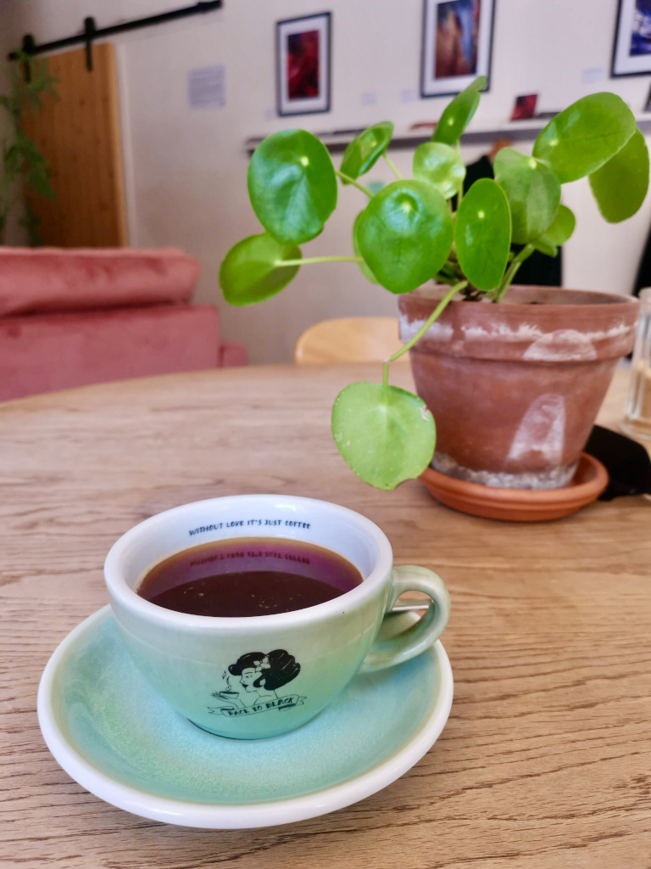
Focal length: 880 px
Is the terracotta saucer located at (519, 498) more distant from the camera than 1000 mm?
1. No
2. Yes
1

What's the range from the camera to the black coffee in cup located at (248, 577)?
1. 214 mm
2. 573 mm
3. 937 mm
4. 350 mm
4

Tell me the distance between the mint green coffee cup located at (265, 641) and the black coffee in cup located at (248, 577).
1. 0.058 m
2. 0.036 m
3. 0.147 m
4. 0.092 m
1

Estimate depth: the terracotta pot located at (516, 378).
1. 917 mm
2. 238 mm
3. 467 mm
3

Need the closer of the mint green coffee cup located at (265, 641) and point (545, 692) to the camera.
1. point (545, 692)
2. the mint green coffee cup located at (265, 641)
2

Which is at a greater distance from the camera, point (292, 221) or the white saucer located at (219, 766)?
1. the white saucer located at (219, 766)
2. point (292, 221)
2

